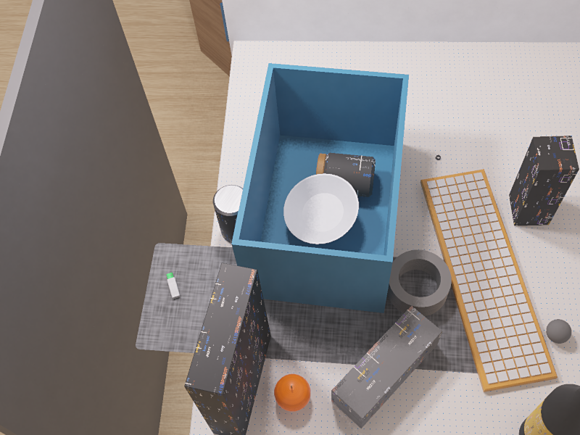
[request] Would you say the plate at pixel (320,208) sits under 0.95 metres away from the camera?
[reply] No
[request] Would you say the spot at (236,291) sits under 2 metres away from the camera?
[reply] Yes
[request] Would you say the box at pixel (386,366) sits under 3 metres away from the camera?
[reply] Yes
